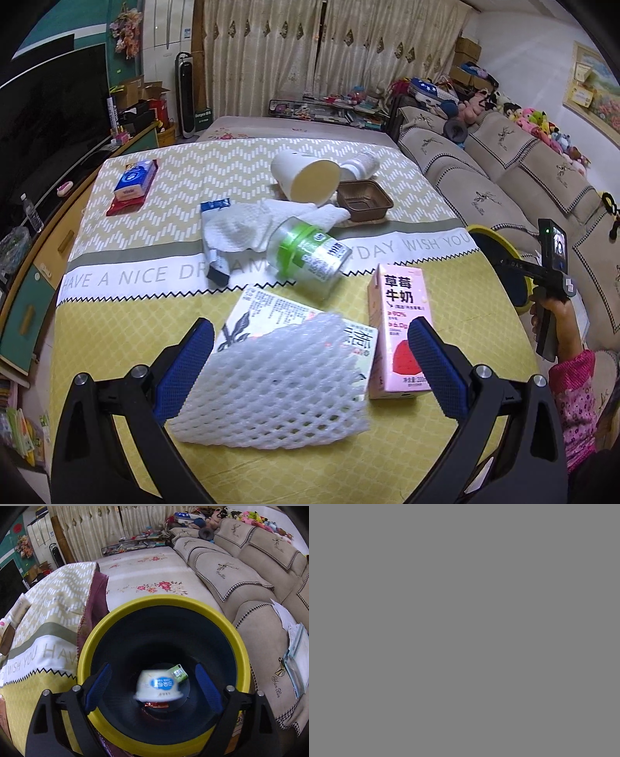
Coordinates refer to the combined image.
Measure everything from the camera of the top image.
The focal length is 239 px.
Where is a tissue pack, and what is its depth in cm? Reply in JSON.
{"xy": [133, 186], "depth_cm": 27.2}
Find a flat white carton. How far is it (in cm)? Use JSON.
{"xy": [267, 314], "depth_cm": 17.9}
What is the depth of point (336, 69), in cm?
209.7
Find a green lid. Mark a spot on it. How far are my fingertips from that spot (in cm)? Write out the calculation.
Where the fingertips would meet: pixel (307, 317), depth ≈ 13.1 cm
Green lid: pixel (294, 243), depth ≈ 21.1 cm
Ahead = object depth - fingertip depth = 21.1 - 13.1 = 8.0 cm
Right of the fingertips ≈ -1.2 cm
Down from the fingertips ≈ -4.5 cm
Straight-line distance = √(ahead² + right² + down²) = √(8.0² + (-1.2)² + (-4.5)²) = 9.3 cm
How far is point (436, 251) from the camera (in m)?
0.30
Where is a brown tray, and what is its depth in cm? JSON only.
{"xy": [364, 199], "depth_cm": 32.7}
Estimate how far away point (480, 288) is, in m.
0.26
